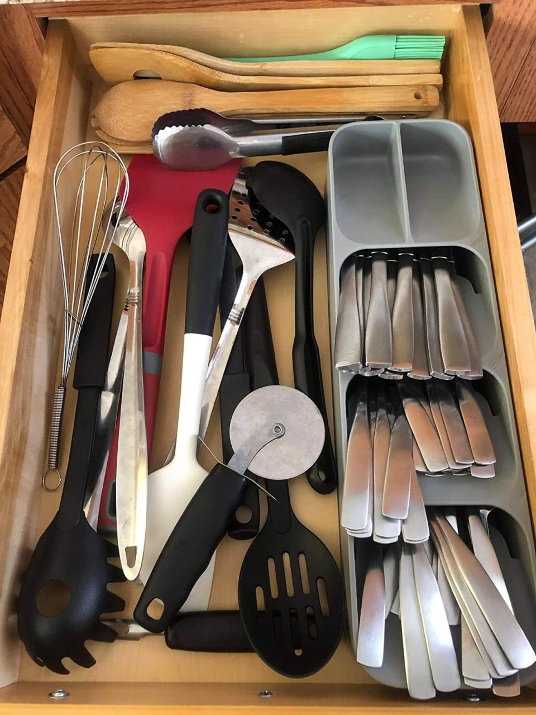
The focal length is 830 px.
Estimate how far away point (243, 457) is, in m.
0.57
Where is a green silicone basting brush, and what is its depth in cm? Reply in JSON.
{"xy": [372, 50], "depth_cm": 68.5}
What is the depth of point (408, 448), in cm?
55.8
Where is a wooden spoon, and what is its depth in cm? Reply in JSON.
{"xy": [218, 79], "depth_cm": 68.8}
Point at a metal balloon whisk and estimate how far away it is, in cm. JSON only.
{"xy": [76, 247], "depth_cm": 65.2}
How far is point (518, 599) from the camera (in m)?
0.55
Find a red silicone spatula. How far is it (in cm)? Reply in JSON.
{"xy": [161, 234], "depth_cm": 64.8}
